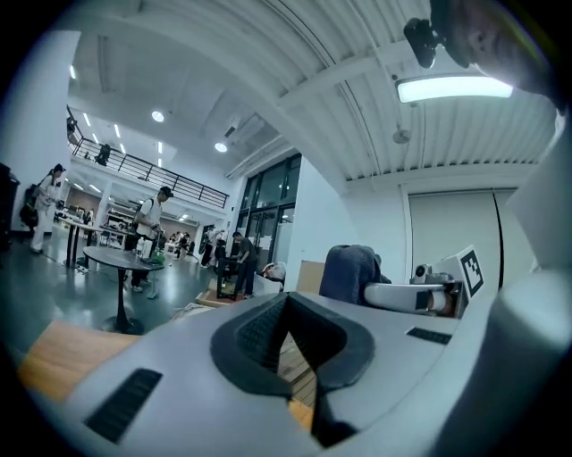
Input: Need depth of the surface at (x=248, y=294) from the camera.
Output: 2.76 m
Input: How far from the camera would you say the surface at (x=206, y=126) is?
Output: 4.25 m
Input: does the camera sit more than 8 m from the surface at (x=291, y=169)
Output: No
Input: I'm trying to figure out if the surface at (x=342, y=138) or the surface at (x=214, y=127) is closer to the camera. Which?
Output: The surface at (x=342, y=138)
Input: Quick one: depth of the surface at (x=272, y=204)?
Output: 4.60 m
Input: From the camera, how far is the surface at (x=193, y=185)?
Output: 5.52 m
